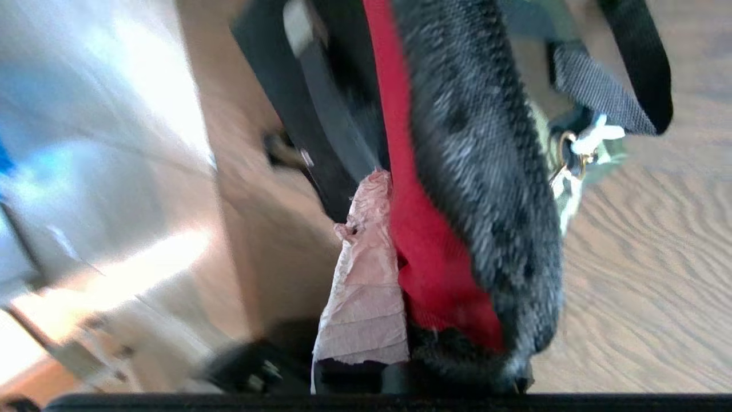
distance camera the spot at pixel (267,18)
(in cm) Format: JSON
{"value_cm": 27.8}
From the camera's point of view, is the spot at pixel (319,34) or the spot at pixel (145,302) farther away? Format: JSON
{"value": "spot at pixel (145,302)"}
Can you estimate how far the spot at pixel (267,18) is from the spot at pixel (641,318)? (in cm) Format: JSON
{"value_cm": 44.8}
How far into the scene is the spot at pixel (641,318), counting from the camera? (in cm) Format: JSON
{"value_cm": 37.3}
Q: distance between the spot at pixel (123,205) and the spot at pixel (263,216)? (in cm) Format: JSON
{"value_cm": 59.3}
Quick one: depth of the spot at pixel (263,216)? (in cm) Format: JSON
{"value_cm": 68.4}
